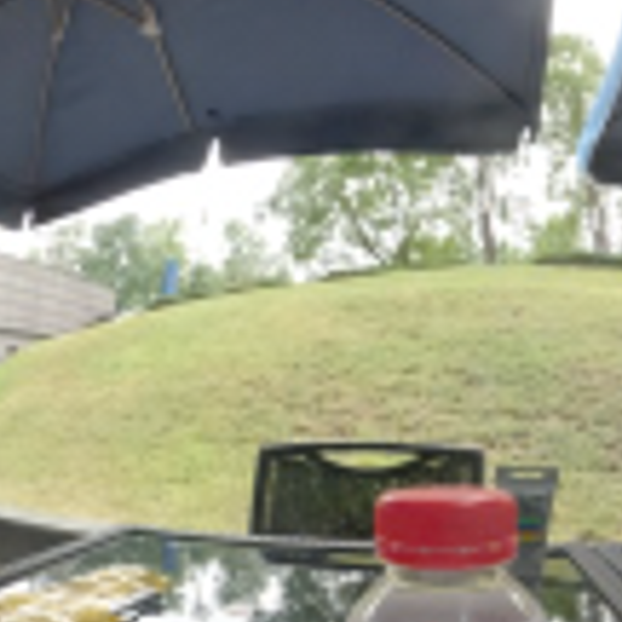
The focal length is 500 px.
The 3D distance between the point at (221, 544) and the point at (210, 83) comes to 6ft.
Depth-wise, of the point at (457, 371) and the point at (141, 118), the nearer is the point at (141, 118).
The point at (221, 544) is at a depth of 2ft.
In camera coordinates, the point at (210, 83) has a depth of 6ft.
